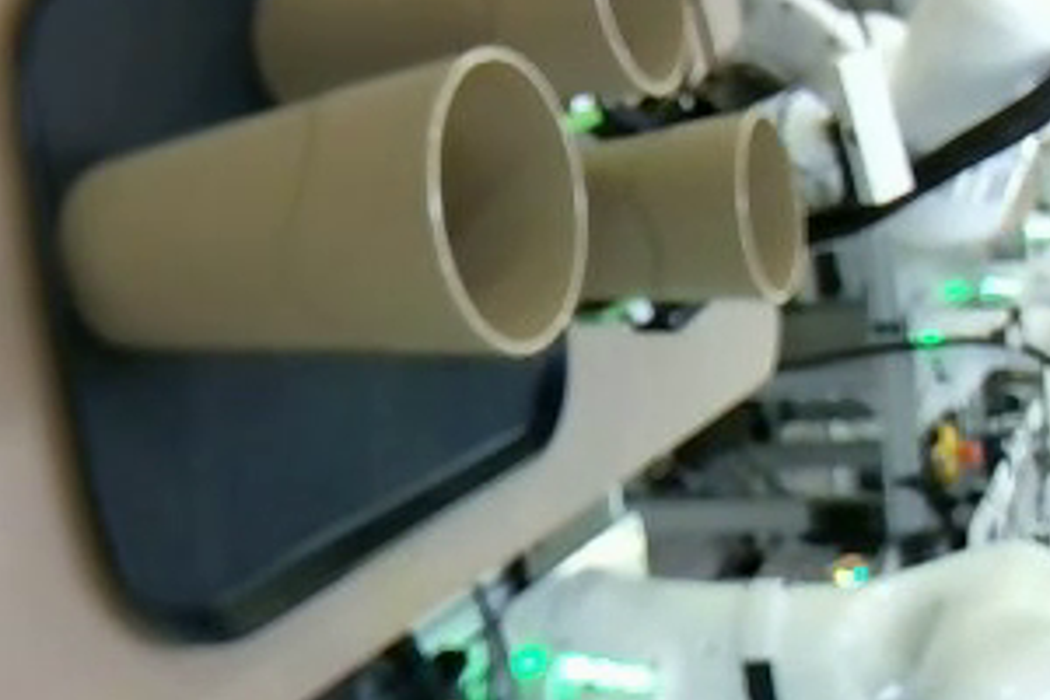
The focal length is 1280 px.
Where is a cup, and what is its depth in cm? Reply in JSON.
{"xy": [386, 215], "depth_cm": 32.3}
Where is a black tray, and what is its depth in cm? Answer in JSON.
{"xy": [246, 477], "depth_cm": 48.5}
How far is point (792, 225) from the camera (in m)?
0.588
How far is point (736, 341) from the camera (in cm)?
96.2
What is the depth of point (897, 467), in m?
2.248
